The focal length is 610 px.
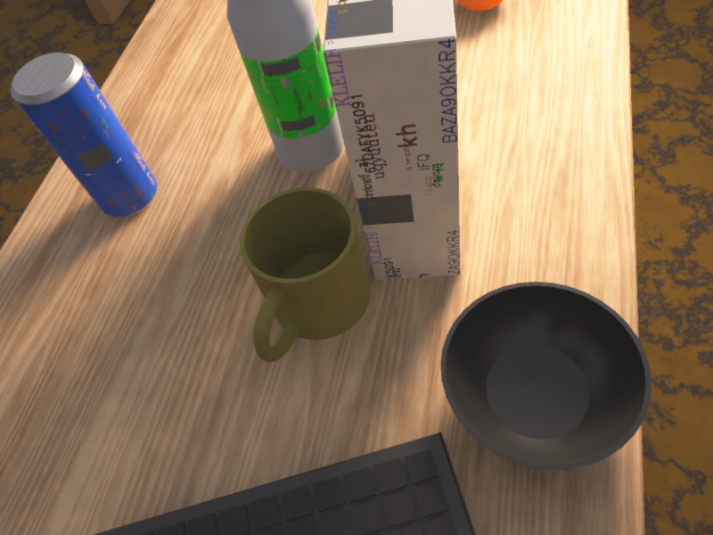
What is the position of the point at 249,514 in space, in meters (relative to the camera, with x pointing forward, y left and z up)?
(0.360, 0.063, -0.145)

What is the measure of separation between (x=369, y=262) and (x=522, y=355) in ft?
0.43

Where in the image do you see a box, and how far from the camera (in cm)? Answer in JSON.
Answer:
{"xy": [399, 128], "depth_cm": 32.6}

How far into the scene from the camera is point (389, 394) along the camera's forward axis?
1.321 ft

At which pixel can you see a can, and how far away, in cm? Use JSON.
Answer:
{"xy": [84, 132], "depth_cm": 44.7}

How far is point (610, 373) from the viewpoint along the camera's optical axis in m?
0.37

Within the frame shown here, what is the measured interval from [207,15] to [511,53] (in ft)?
1.10

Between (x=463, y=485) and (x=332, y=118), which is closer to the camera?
(x=463, y=485)

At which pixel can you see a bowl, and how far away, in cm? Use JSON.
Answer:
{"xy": [545, 375], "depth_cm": 38.9}

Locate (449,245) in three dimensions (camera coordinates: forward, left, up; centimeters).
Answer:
(41.4, -6.3, 1.5)

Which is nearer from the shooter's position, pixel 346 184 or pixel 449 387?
pixel 449 387

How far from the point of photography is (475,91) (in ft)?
1.79

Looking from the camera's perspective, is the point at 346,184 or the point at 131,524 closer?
the point at 131,524

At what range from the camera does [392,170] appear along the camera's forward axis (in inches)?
13.91

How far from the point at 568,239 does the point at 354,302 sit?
165 millimetres

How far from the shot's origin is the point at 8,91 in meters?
1.91

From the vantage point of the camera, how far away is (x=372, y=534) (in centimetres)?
34.4

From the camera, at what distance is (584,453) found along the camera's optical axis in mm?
344

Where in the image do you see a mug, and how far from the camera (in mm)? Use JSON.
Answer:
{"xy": [301, 250], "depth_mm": 462}

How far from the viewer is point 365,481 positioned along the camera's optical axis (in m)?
0.36

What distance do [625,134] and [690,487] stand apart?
769 mm
